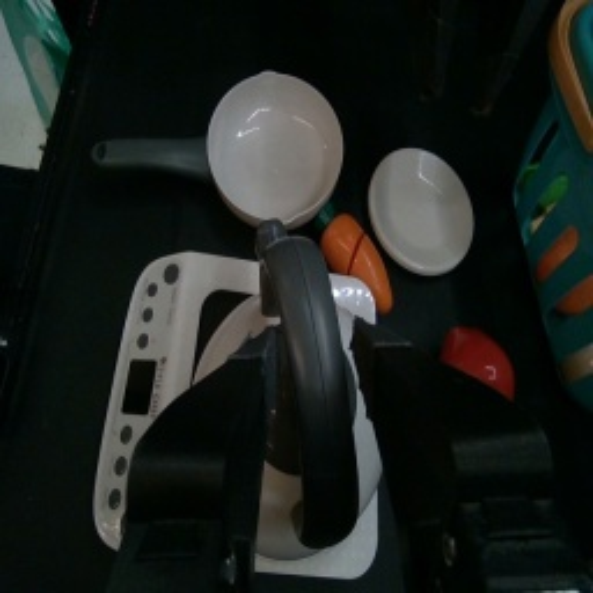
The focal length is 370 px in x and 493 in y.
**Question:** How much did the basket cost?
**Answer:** I can't tell the basket's price from the photo.

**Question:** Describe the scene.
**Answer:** A black gripper is at a dark handle on a pale pot, which sits over a white panel with buttons. Around it on a dark surface are a pan with a grey handle, a small pale dish, an orange carrot-like item and a red object. Part of a teal basket is visible on the right.

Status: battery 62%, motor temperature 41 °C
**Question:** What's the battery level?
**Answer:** The battery level is 62%.

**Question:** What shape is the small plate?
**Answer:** The small plate is round, looking slightly oval from this angle.

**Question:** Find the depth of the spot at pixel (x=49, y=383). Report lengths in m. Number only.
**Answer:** 0.258

